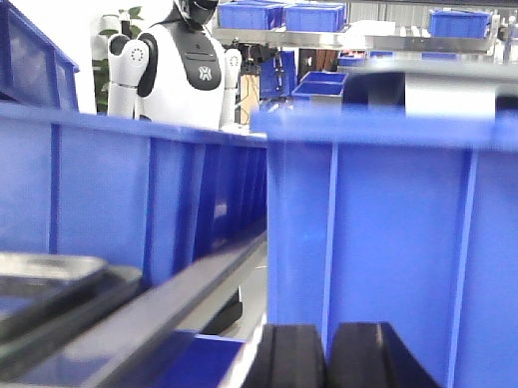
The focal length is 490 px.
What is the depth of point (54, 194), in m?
0.506
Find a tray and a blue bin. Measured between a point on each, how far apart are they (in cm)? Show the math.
Tray: pixel (36, 281), depth ≈ 45.6 cm
Blue bin: pixel (145, 194), depth ≈ 50.1 cm
Offset across the image ≈ 11.7 cm
Depth offset = 50.1 - 45.6 = 4.5 cm
Total distance = sqrt(offset across the image^2 + depth offset^2) = sqrt(11.7^2 + 4.5^2) = 12.5 cm
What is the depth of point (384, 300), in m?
0.256
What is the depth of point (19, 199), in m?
0.512
